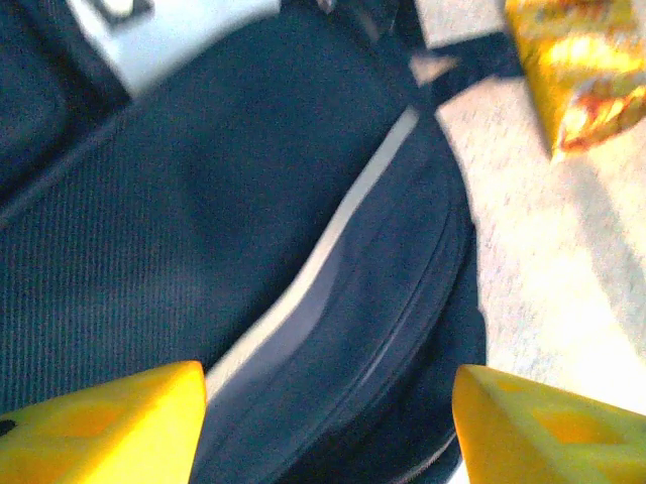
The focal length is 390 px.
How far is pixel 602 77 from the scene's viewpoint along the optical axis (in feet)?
1.11

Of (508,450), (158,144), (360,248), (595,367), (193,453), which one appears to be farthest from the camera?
(595,367)

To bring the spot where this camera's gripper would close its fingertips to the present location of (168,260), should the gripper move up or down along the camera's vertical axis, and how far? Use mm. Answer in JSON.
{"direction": "up", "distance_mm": 26}

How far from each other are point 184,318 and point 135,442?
9.6 cm

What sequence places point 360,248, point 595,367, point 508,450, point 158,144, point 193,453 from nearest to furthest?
point 508,450
point 193,453
point 158,144
point 360,248
point 595,367

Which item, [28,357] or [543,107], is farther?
[543,107]

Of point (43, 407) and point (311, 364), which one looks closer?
point (43, 407)

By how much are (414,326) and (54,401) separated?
0.16 m

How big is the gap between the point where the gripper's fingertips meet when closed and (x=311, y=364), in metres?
0.09

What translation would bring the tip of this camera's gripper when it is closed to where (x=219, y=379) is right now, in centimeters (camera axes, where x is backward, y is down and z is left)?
(-6.5, 2.2, 4.3)

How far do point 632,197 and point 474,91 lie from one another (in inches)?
7.57

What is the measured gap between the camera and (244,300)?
0.17 metres

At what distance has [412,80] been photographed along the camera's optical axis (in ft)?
0.84

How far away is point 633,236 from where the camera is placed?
0.36 meters

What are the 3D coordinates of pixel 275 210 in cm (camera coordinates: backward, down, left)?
(-18.2, -1.4, 2.2)

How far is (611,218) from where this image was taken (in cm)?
35.9

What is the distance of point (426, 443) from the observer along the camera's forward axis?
0.20m

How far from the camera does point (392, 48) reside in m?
0.26

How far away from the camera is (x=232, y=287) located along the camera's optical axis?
0.17 metres

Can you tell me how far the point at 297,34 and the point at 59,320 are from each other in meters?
0.18

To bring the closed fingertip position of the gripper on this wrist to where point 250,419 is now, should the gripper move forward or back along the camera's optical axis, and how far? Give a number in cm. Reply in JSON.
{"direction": "forward", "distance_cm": 6.8}

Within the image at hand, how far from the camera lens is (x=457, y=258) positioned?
21.7 centimetres

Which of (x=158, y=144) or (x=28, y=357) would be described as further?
(x=158, y=144)

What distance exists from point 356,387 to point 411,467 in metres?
0.05

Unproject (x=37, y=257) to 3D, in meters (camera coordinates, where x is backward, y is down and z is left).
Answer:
(-0.142, 0.006, 0.104)

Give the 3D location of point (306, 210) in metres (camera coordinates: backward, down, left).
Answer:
(-0.188, -0.015, 0.008)

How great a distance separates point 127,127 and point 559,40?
0.35 m
